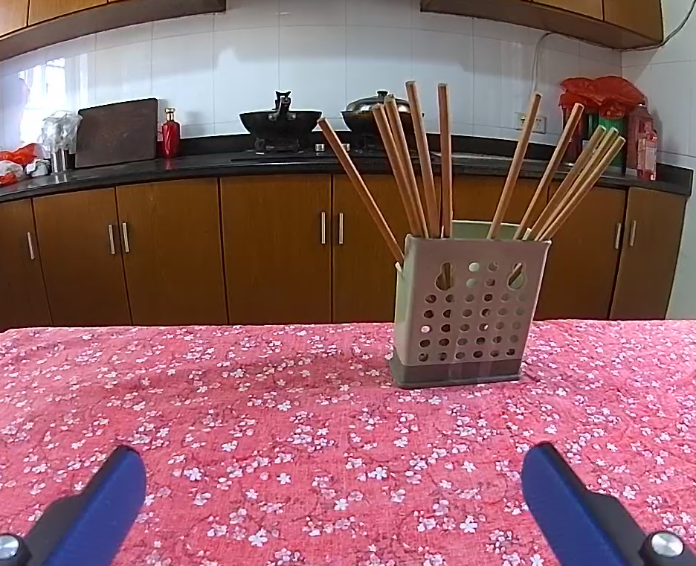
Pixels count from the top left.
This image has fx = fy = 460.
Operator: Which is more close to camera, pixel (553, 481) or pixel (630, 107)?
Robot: Closer: pixel (553, 481)
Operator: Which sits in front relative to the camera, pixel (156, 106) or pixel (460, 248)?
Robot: Closer: pixel (460, 248)
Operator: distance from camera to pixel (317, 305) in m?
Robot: Pixel (317, 305) sits about 1.67 m away.
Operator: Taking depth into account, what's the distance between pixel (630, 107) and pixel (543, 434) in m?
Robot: My estimate is 2.12 m.
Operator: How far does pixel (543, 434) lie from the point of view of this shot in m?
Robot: I'd say 0.34 m.
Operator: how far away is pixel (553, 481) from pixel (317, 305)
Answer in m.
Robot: approx 1.59 m
